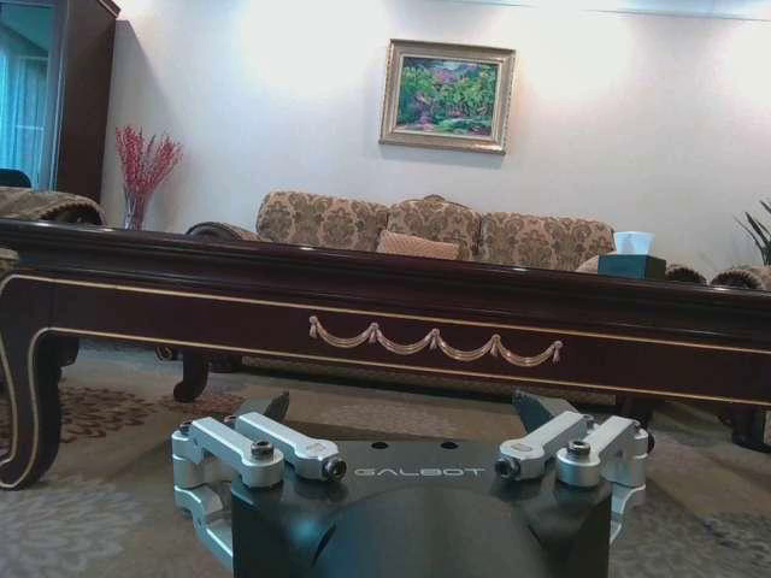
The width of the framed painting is 80 cm.
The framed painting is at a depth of 297 cm.
